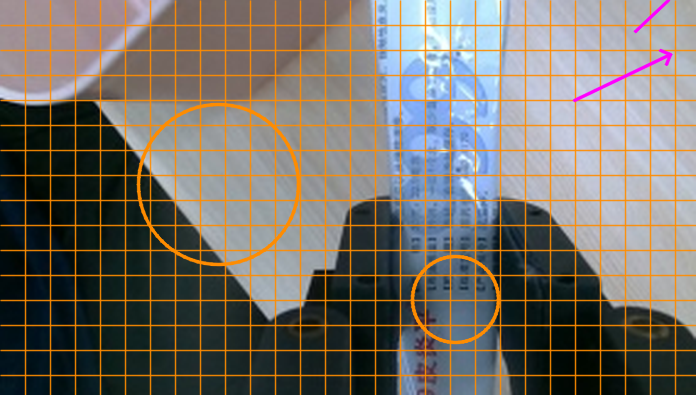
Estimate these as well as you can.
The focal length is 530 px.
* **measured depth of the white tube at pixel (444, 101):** 8.9 cm
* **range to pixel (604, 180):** 23.9 cm
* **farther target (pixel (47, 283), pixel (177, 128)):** pixel (47, 283)
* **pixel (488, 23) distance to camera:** 8.5 cm
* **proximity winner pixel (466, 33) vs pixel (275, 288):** pixel (466, 33)
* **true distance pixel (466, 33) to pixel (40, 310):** 34.4 cm
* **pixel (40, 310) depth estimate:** 34.3 cm
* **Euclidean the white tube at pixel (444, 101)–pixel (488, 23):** 1.4 cm
